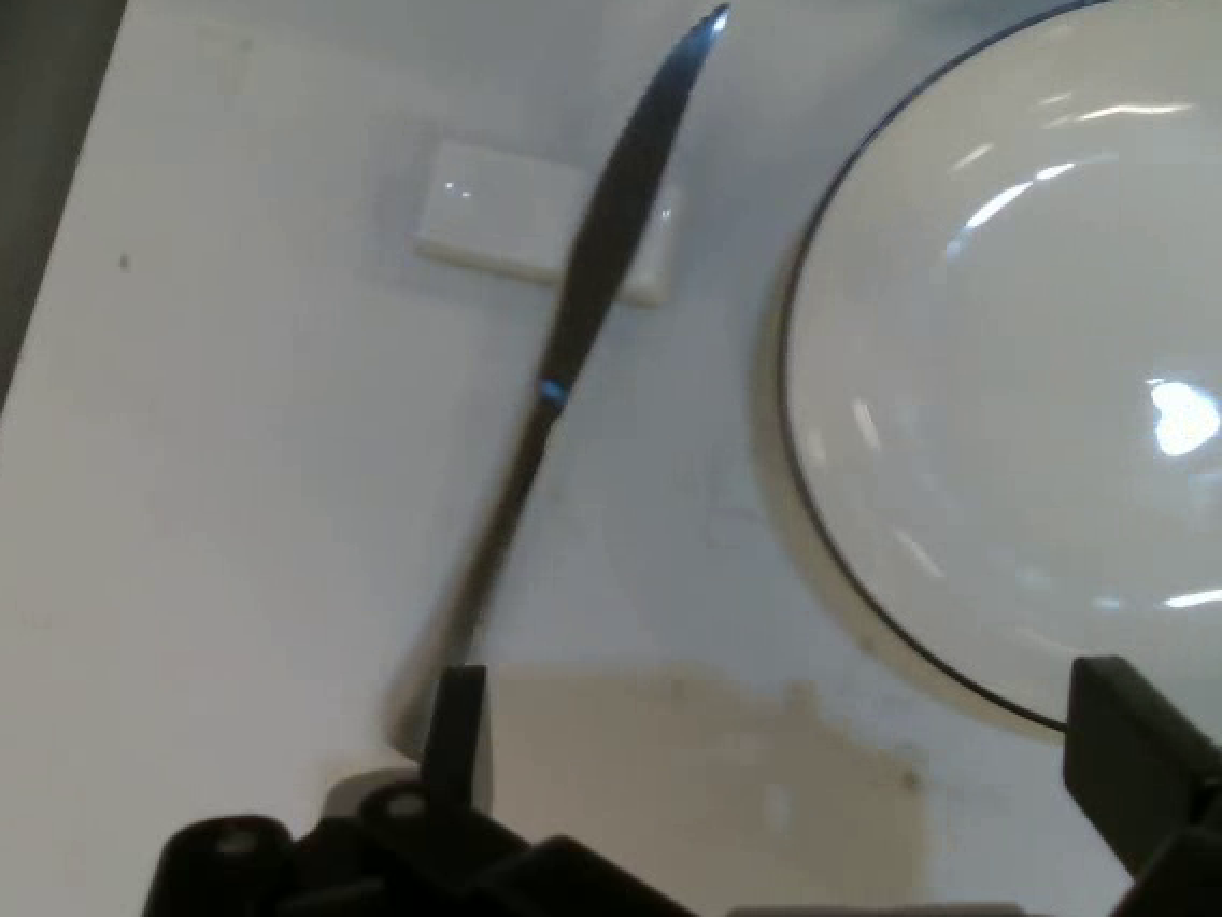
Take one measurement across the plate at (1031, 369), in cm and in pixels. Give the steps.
Real size ≈ 16.9 cm
Edges: (1000, 39), (1000, 702)
Size in the image = 702 − 39 = 663 px
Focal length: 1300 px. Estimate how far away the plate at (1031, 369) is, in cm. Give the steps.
Depth = focal length × real size / size in the image = 1300 × 16.9 / 663 = 33.1 cm
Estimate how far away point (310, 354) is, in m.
0.399
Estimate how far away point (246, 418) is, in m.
0.401
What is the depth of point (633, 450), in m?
0.375
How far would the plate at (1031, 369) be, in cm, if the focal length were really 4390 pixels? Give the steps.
Depth = focal length × real size / size in the image = 4390 × 16.9 / 663 = 111.9 cm
